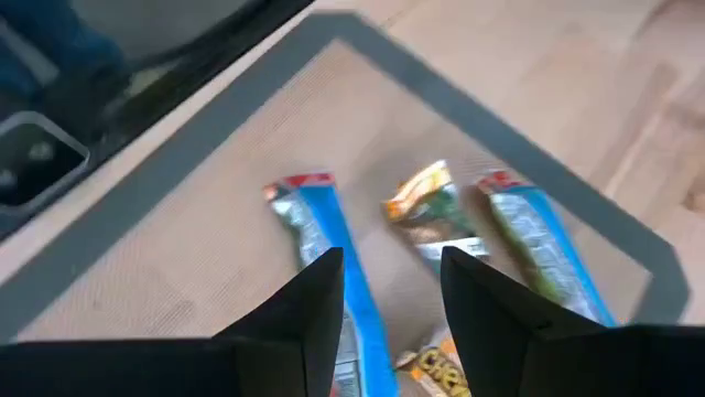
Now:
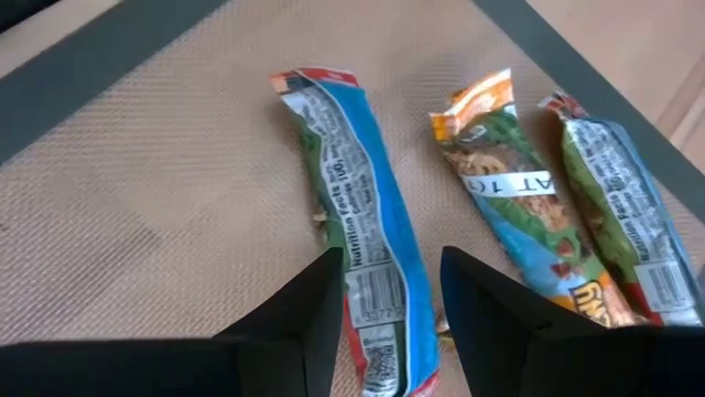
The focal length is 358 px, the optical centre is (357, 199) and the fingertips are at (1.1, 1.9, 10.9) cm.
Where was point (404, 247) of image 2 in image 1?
[358, 306]
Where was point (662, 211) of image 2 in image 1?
[574, 262]
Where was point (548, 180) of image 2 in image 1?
[478, 244]
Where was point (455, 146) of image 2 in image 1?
[404, 222]
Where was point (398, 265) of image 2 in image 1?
[354, 319]
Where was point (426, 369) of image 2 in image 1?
[381, 396]
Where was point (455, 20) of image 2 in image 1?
[409, 118]
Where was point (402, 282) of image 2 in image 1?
[358, 332]
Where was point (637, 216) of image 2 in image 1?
[556, 266]
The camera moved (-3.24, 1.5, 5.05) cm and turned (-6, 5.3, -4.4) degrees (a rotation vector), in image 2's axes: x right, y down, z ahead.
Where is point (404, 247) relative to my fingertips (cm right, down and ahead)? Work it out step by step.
Match in image 1: (358, 306)
Lens distortion: small
Without the rotation = (358, 306) rotated by (6, -5.3, 4.4) degrees = (319, 265)
Parallax in x = 319 - 404 = -85 px
Pixels from centre = 319 - 357 = -38 px
Depth = (focal length × move right - pixels from centre × move ahead) / parallax = (358 × (-3.24) - (-38) × 5.05) / (-85) = (-1159.92 - (-191.9)) / (-85) = -968.02 / (-85) = 11.4 cm
Right of the camera = (x - centre x) × depth / focal length = (404 - 357) × 11.4 / 358 = 1.5 cm
Down from the camera = (y - centre y) × depth / focal length = (247 - 199) × 11.4 / 358 = 1.5 cm
Offset = (right, down, depth) - fingertips = (1.5, 1.5, 11.4) - (1.1, 1.9, 10.9) = (0.4, -0.4, 0.5) cm
Would closing now pinch that exact spot? maybe
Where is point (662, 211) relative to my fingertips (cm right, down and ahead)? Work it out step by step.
Match in image 1: (574, 262)
Lens distortion: small
Without the rotation = (574, 262) rotated by (6, -5.3, 4.4) degrees = (525, 236)
Parallax in x = 525 - 662 = -137 px
Pixels from centre = 525 - 357 = 168 px
Depth = (focal length × move right - pixels from centre × move ahead) / parallax = (358 × (-3.24) - 168 × 5.05) / (-137) = (-1159.92 - 848.4) / (-137) = -2008.32 / (-137) = 14.7 cm
Right of the camera ≈ 12.7 cm
Down from the camera ≈ 0.5 cm
Offset = (right, down, depth) - fingertips = (12.7, 0.5, 14.7) - (1.1, 1.9, 10.9) = (11.6, -1.4, 3.8) cm
Would closing now pinch that exact spot? no
